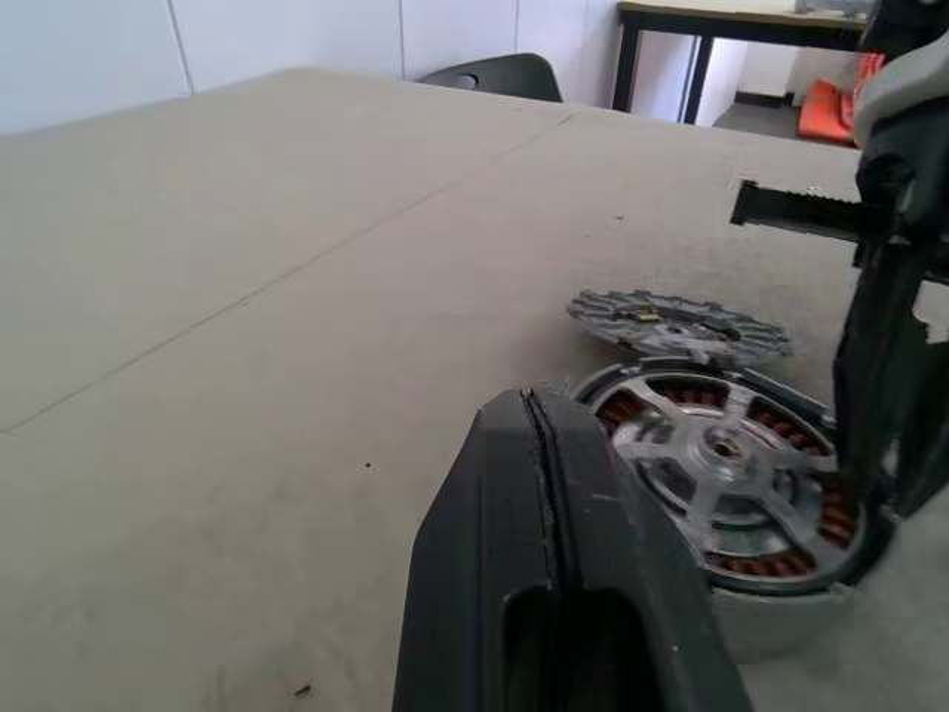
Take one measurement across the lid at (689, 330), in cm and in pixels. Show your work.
True span ≈ 9.3 cm
Edges: (568, 310), (792, 348)
Span in the image = sqrt((792 - 568)^2 + (348 - 310)^2) = 227 px
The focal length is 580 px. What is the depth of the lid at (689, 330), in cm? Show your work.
Depth = focal length * true span / span in the image = 580 * 9.3 / 227 = 23.8 cm
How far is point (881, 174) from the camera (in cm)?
16.1
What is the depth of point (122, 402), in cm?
22.2
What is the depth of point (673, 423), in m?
0.17
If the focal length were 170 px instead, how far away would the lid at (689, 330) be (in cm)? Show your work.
Depth = focal length * true span / span in the image = 170 * 9.3 / 227 = 7.0 cm
